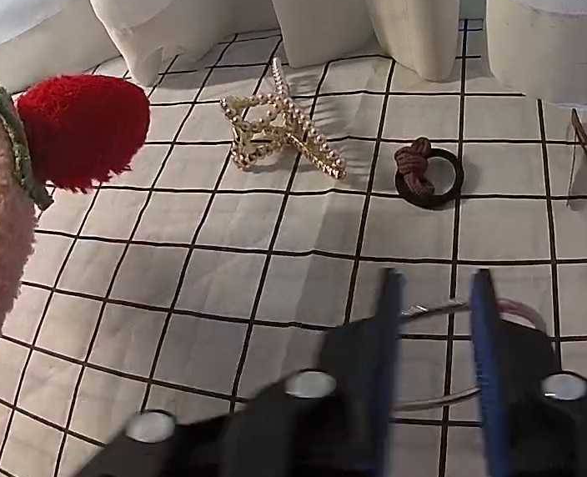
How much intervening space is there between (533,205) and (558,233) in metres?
0.021

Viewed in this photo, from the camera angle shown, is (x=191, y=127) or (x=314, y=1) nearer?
(x=314, y=1)

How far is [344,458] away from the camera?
0.071 meters

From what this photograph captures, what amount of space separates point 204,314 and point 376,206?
105mm

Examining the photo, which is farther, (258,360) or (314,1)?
(314,1)

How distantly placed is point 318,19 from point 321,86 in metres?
0.044

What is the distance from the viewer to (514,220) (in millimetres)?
235

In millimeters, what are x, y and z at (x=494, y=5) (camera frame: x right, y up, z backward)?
(106, 127, -243)

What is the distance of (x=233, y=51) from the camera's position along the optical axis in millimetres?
385

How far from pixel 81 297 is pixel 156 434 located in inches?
9.30

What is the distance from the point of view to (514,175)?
24.9 cm

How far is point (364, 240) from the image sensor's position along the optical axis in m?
0.254

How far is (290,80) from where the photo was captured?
0.342 m

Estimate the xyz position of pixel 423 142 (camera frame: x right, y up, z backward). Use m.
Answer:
(0.068, 0.051, -0.260)

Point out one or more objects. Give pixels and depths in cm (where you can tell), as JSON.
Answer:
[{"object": "dark hair tie", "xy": [425, 177]}, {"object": "thin silver bangle", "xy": [428, 401]}, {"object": "checked cloth", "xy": [228, 268], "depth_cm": 26.8}]

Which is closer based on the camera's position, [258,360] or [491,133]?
[258,360]

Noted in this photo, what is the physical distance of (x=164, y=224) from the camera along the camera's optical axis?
299 millimetres

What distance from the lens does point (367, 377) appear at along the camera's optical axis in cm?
8.5
